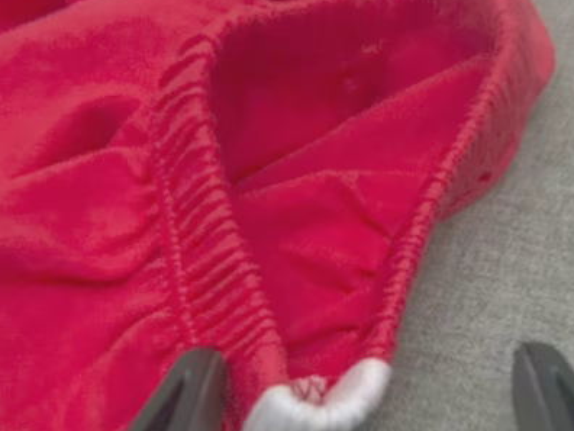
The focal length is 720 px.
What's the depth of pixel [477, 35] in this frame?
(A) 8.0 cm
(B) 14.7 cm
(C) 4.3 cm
(B)
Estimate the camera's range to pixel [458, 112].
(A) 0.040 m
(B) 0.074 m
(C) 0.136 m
(C)
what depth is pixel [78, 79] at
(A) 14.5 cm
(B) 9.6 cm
(A)
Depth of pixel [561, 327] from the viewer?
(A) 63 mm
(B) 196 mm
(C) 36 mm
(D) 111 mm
(D)
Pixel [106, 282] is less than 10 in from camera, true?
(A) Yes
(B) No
(A)
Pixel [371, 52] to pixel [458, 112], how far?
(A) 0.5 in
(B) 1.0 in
(B)
